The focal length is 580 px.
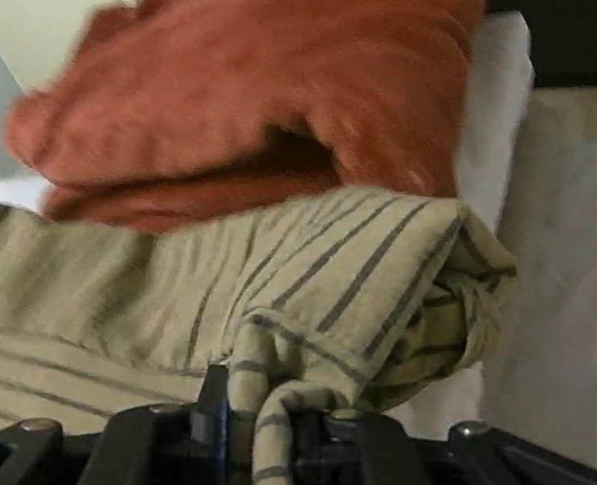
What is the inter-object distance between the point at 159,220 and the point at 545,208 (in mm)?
253

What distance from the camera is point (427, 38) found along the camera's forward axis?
21.9cm

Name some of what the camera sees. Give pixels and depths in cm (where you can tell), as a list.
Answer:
- striped garment [127,297]
- folded rust-orange fleece [259,69]: 22.5 cm

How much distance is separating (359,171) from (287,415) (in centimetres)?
10.9

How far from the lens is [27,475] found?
68mm

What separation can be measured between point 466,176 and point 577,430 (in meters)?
0.14

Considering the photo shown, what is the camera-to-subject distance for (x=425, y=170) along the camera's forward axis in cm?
18.6

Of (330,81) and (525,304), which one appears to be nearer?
(330,81)

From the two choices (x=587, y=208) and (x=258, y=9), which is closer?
(x=258, y=9)

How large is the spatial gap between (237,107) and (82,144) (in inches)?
4.54

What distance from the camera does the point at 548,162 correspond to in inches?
15.88

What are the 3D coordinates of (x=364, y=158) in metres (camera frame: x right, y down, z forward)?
(0.022, -0.028, 0.192)

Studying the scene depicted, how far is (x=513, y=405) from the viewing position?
11.14 inches

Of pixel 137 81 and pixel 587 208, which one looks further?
pixel 587 208

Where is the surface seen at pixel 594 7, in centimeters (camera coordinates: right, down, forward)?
(63.0, -48.8, 105.2)

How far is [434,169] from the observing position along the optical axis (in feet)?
0.62

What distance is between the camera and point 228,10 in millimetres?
263

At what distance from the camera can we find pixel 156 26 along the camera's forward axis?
29.4cm
